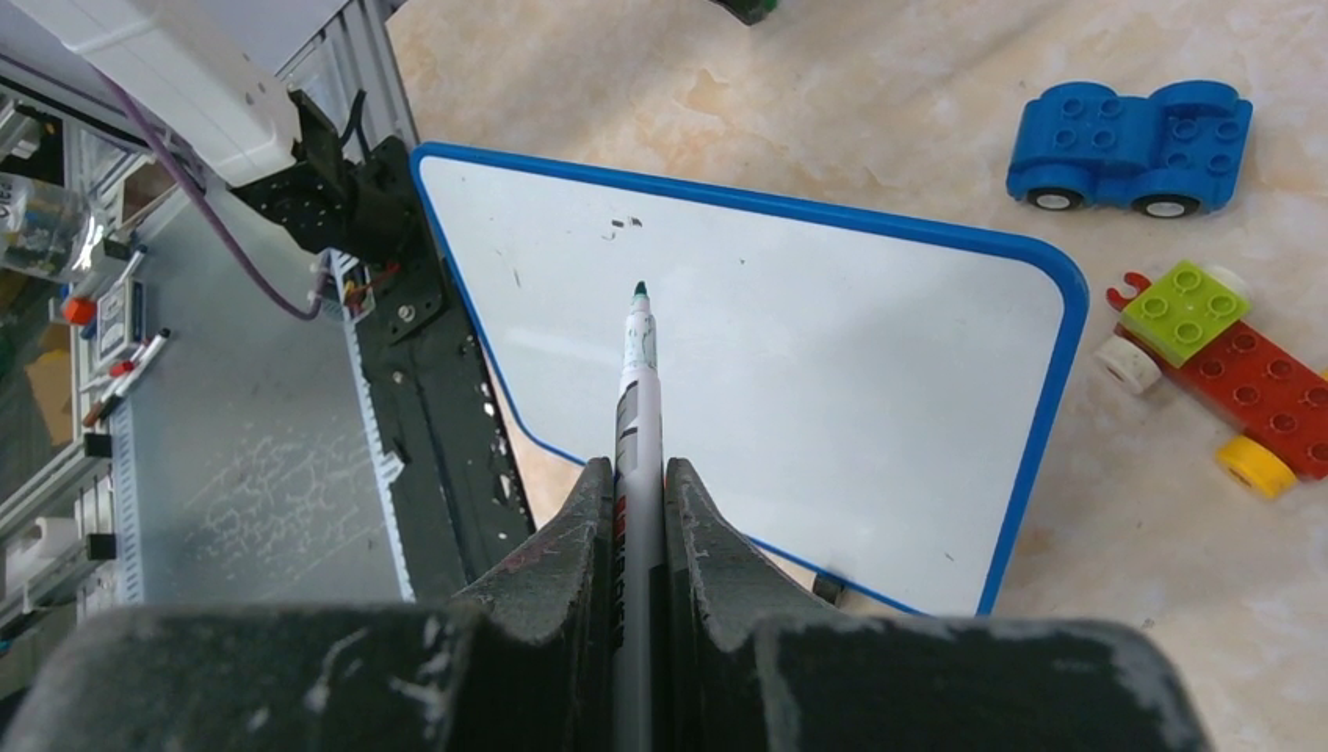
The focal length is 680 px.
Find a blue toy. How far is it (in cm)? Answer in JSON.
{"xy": [1136, 152], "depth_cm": 31.2}
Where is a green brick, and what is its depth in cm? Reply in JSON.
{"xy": [1183, 312], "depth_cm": 28.3}
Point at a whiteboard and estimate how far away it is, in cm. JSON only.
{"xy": [869, 332], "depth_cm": 23.5}
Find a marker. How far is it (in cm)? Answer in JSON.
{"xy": [638, 458], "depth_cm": 13.2}
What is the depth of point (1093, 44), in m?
0.362
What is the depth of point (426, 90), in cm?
62.6
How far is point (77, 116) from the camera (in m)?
0.758
